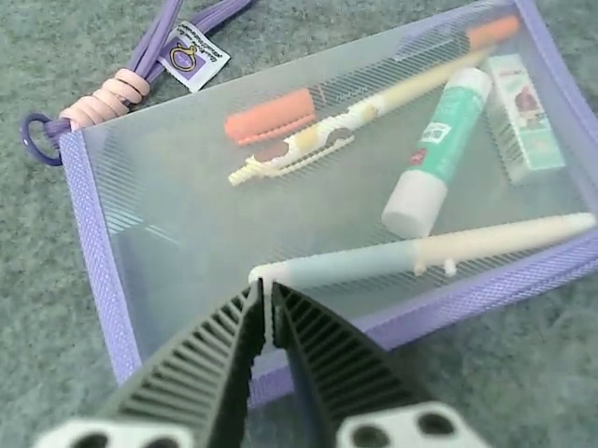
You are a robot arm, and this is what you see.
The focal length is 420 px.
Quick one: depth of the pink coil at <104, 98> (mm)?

195

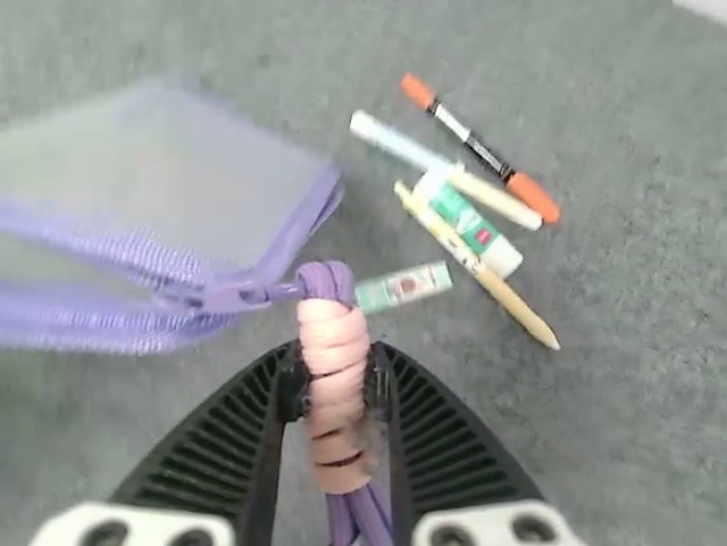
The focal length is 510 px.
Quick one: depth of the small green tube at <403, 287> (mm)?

313

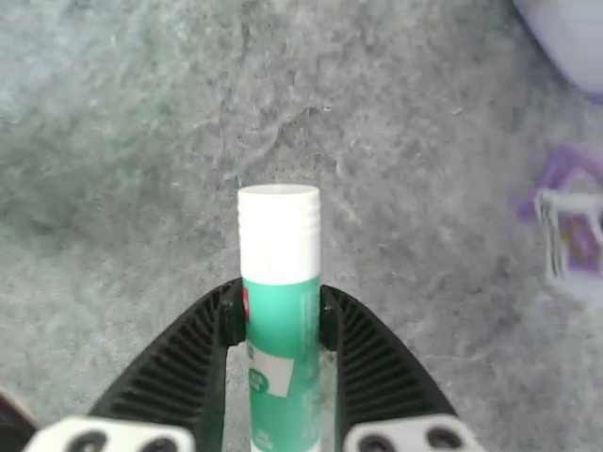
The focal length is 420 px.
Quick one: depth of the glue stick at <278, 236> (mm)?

114

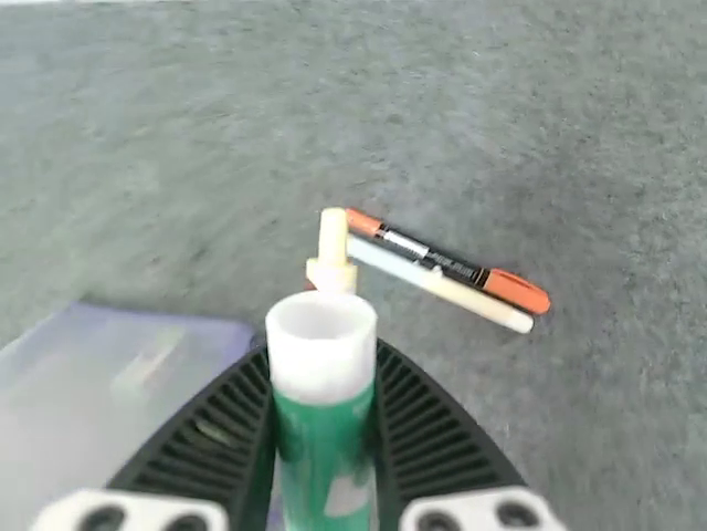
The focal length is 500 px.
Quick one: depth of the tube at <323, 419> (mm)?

101

